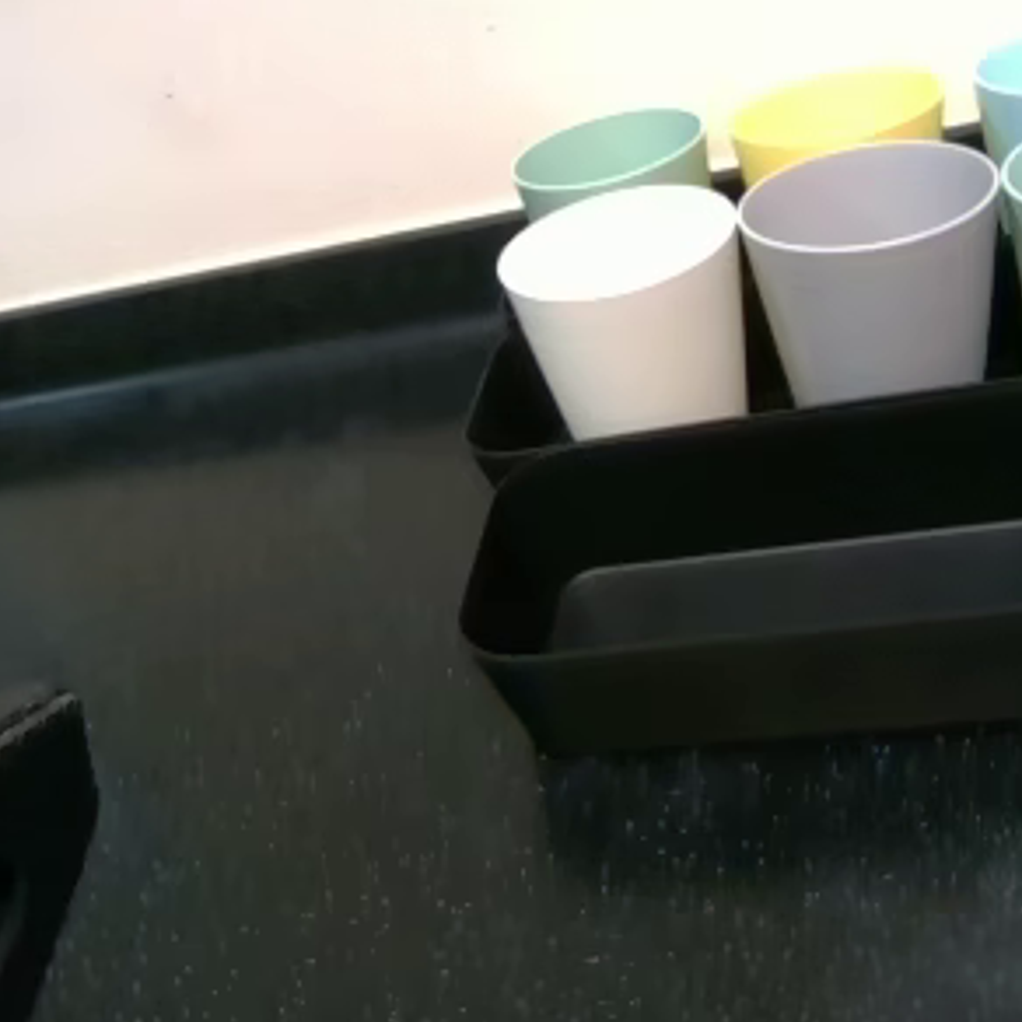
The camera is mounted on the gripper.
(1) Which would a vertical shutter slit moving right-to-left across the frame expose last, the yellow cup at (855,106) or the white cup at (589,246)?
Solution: The white cup.
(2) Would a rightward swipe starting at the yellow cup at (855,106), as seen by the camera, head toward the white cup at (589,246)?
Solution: No.
